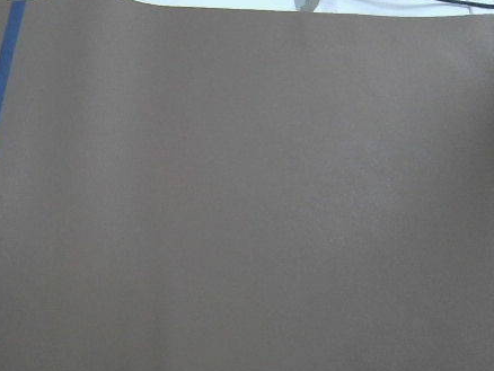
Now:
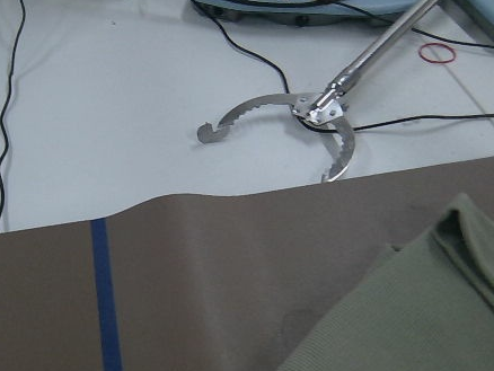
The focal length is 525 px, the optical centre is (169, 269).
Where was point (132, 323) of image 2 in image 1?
[19, 92]
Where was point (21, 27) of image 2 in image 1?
out of view
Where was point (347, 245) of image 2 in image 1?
[235, 67]
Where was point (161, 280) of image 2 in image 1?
[58, 63]
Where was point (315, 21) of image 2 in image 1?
out of view
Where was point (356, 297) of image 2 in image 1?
[222, 111]
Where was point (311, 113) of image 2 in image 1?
out of view
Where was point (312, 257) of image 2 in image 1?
[199, 71]
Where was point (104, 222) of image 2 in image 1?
[24, 5]
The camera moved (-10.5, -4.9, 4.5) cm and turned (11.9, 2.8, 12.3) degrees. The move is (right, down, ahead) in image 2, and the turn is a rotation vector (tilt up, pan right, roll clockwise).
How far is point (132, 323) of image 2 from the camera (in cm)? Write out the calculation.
In image 1: (19, 92)
Lens distortion: small
Without the rotation = (19, 92) rotated by (-11.9, -2.8, -12.3) degrees = (-25, 242)
Shift in x = -25 - 132 = -157 px
Pixels from centre = -25 - 169 = -194 px
Depth = (focal length * move right - pixels from centre * move ahead) / shift = (525 * (-10.5) - (-194) * 4.5) / (-157) = (-5512.5 - (-873)) / (-157) = -4639.5 / (-157) = 29.6 cm
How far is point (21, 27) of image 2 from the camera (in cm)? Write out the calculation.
In image 1: out of view, so can't triangulate
Depth: about 70.4 cm
